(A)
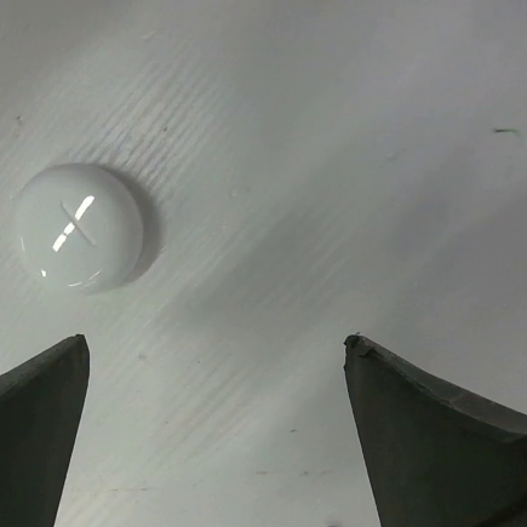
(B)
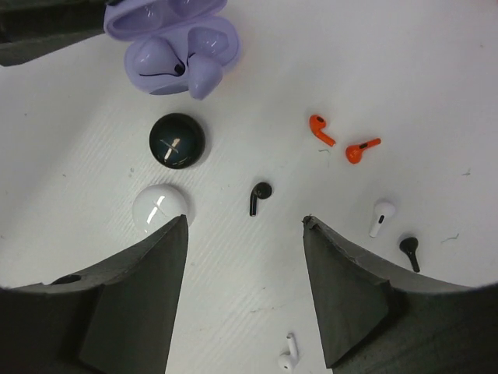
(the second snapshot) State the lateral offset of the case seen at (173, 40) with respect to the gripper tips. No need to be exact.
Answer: 1 inch to the left
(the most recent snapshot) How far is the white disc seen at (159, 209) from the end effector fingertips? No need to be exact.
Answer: approx. 5 inches
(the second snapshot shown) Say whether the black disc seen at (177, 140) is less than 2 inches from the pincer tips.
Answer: no
